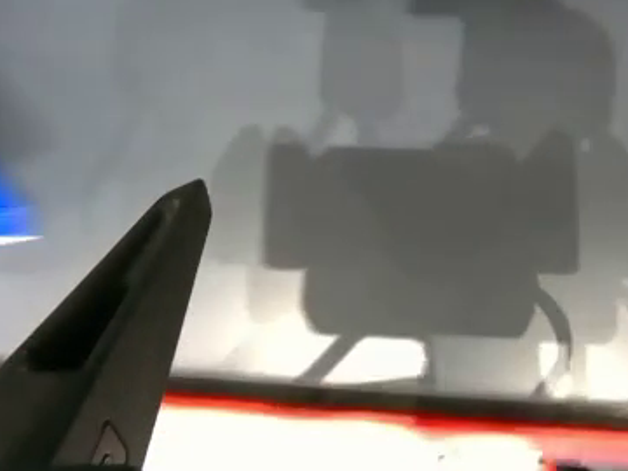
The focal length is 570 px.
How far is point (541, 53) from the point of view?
6.18 inches

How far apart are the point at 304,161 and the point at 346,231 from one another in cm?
2.5

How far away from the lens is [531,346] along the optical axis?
16.1 centimetres

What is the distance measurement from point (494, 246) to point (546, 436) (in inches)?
2.32

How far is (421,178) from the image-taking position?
16.5 centimetres

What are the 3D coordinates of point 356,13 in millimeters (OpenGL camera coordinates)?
(12, 66, -167)

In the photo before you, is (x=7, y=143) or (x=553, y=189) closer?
(x=553, y=189)

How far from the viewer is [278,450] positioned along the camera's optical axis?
0.184m

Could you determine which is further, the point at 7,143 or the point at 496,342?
the point at 7,143

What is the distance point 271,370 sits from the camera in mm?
179

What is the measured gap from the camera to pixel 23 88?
19.0 centimetres

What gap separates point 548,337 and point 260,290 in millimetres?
87

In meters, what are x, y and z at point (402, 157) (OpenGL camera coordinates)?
(0.026, 0.023, -0.166)

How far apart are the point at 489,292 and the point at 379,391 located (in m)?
0.045

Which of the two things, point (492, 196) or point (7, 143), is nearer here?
point (492, 196)

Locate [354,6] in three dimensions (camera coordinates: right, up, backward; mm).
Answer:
(12, 68, -167)

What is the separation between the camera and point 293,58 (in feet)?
0.563

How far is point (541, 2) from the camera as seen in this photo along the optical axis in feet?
0.512

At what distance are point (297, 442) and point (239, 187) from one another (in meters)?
0.082

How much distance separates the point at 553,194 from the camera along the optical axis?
0.518 feet

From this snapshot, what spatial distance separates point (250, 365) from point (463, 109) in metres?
0.101
